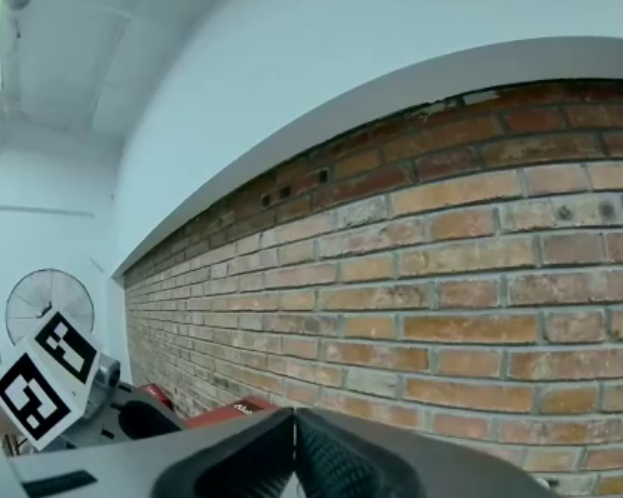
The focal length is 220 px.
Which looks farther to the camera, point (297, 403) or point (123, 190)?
point (123, 190)

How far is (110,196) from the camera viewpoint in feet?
6.335

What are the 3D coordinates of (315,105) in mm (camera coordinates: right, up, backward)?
(8, 258, -382)

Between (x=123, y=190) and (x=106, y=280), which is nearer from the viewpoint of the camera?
(x=123, y=190)

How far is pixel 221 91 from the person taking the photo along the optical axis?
0.622 meters

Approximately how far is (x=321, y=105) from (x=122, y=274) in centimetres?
244.0

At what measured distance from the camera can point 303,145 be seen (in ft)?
1.617

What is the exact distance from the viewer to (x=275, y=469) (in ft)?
0.232

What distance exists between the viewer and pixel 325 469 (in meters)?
0.065

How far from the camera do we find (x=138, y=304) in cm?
140.8

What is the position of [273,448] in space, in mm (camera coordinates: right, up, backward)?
(-16, -86, -73)

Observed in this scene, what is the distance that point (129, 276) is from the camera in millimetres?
1667

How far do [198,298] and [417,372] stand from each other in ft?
2.635

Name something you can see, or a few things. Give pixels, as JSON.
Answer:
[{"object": "fan", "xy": [52, 306]}]

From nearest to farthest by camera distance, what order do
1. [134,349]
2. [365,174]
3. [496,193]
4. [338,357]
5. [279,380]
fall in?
[496,193]
[338,357]
[365,174]
[279,380]
[134,349]

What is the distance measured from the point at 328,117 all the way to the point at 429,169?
0.208 m

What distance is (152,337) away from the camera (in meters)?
1.164

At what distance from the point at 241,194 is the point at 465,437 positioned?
83.7cm
